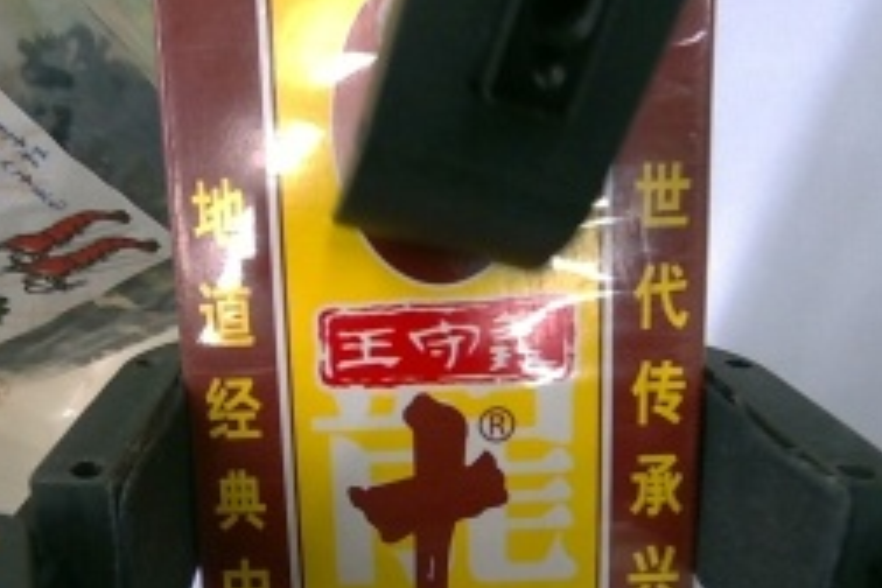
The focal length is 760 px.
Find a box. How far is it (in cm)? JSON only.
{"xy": [442, 397], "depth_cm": 7.7}
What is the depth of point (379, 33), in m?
0.071
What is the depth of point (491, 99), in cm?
6.0
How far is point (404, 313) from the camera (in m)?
0.075
